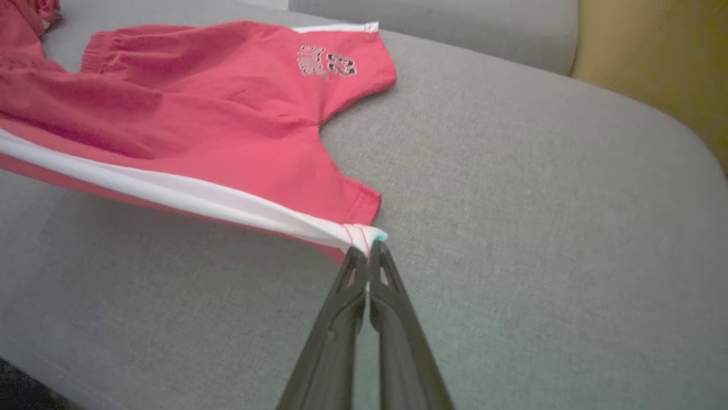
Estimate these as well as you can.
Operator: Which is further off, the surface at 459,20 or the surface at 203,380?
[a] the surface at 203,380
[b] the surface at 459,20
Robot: b
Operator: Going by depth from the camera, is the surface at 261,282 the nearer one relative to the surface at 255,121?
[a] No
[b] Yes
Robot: b
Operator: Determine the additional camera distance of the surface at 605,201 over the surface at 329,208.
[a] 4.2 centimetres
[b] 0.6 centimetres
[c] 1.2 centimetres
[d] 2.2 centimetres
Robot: a
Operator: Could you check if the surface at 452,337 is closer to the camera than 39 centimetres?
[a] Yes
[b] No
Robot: a
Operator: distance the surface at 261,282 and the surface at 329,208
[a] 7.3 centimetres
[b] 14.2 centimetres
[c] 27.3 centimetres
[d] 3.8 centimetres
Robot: a
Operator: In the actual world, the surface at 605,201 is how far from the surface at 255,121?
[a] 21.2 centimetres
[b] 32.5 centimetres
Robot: b
